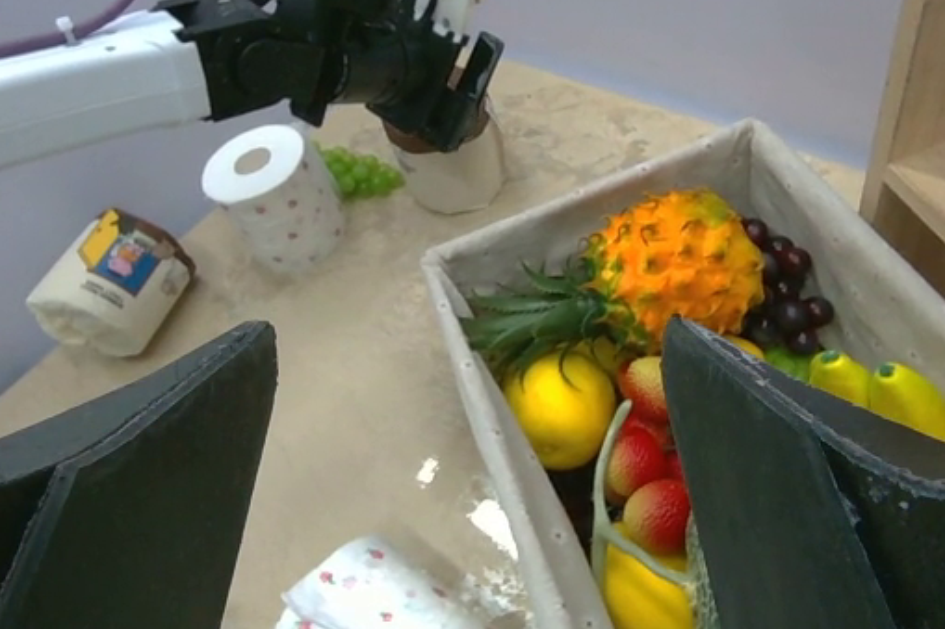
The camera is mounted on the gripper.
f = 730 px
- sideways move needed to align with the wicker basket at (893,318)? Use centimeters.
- right by 23.7 centimeters
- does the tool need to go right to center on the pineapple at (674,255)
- yep
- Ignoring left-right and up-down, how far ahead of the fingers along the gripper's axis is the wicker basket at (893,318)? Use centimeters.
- 14.7 centimeters
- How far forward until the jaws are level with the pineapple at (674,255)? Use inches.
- 7.2 inches
